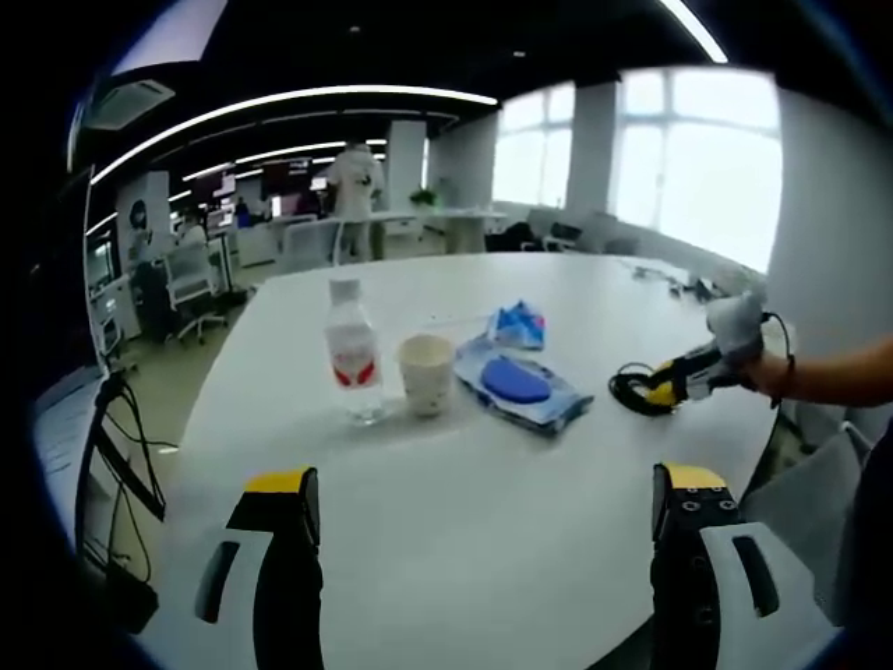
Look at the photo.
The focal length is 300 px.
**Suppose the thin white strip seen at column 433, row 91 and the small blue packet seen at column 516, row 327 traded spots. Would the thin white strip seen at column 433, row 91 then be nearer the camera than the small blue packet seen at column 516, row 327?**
Yes

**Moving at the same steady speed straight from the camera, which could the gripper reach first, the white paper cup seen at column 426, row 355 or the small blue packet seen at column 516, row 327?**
The white paper cup

